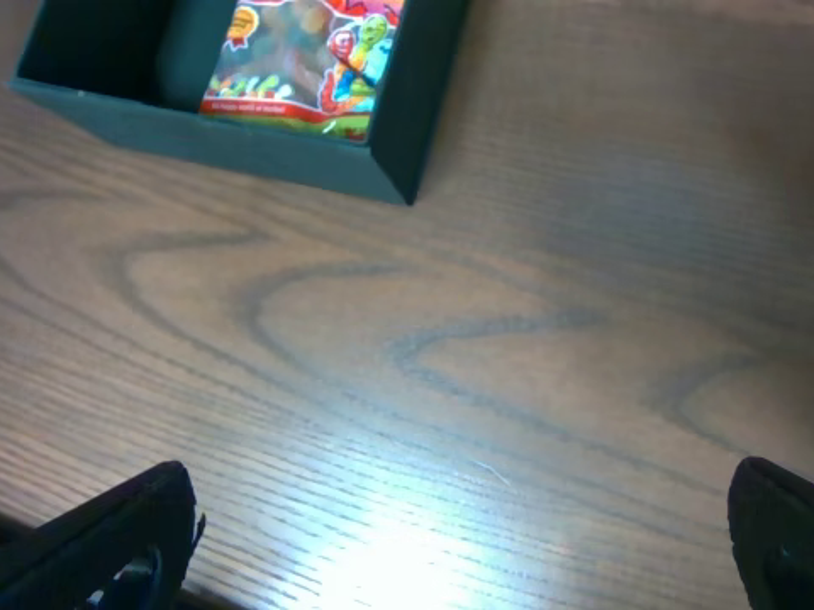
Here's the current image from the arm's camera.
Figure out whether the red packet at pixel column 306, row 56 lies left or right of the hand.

left

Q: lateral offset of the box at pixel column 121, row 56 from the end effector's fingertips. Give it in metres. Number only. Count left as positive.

0.202

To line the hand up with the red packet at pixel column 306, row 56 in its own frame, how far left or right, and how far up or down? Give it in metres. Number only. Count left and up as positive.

(0.086, 0.069)

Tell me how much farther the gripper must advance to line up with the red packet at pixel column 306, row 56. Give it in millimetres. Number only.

273

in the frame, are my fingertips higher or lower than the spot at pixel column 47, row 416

lower

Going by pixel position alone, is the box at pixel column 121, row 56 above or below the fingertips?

above

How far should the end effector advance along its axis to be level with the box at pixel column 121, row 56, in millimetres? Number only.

287

